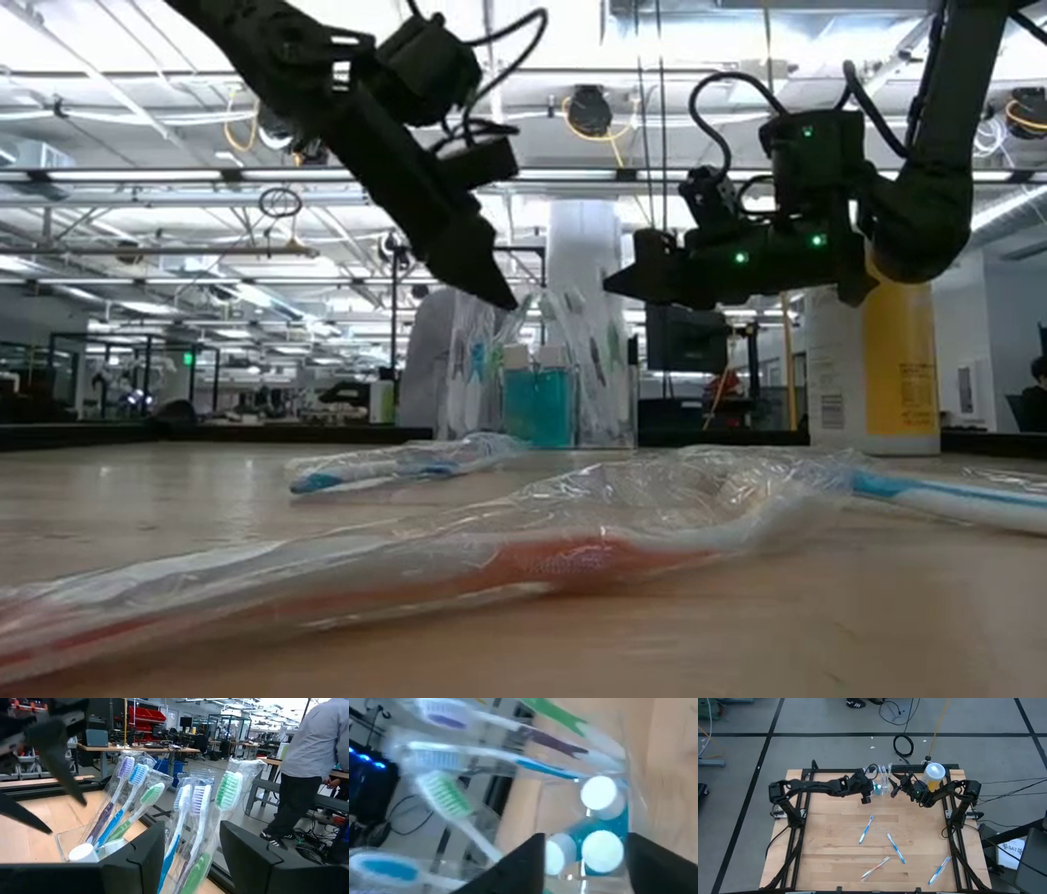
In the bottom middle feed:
The holder at (x=602, y=821) is positioned to the gripper's right.
The holder at (x=602, y=821) has a depth from the camera of 166 mm.
